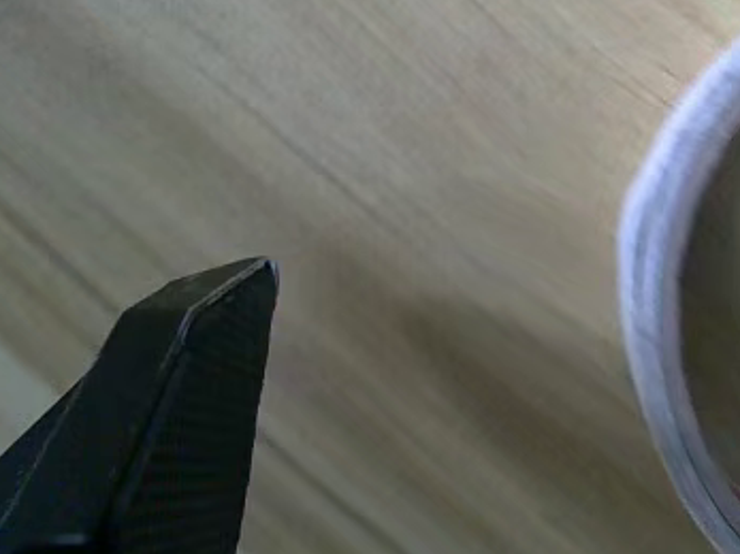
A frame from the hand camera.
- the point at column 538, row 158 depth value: 4.3 in
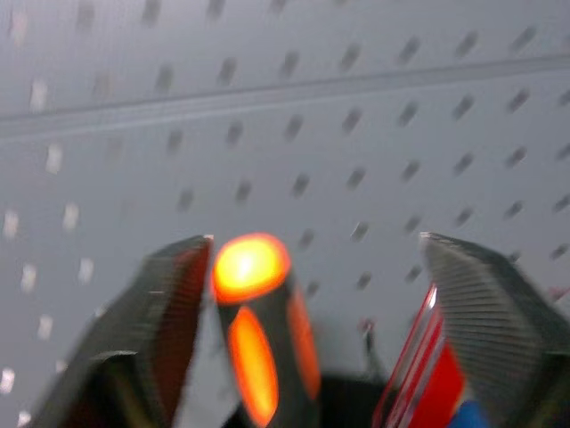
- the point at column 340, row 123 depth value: 6.7 in
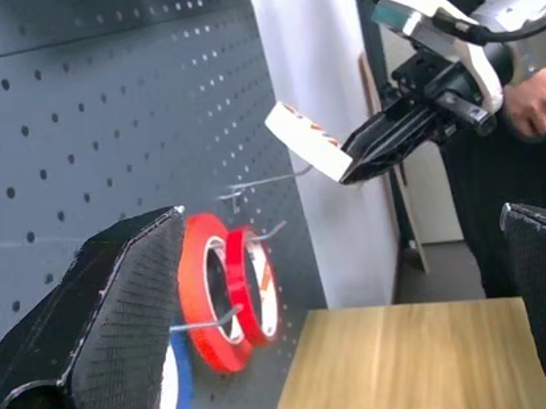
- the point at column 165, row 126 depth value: 16.5 in
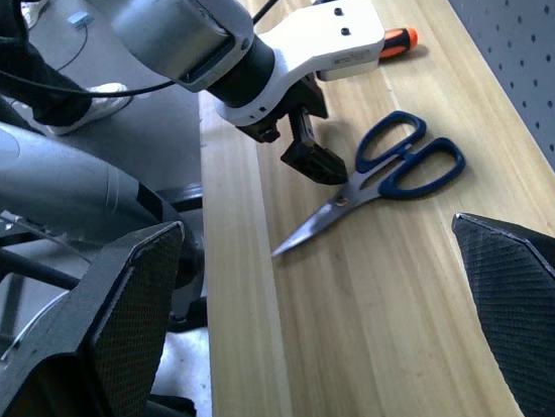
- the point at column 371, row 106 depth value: 14.9 in
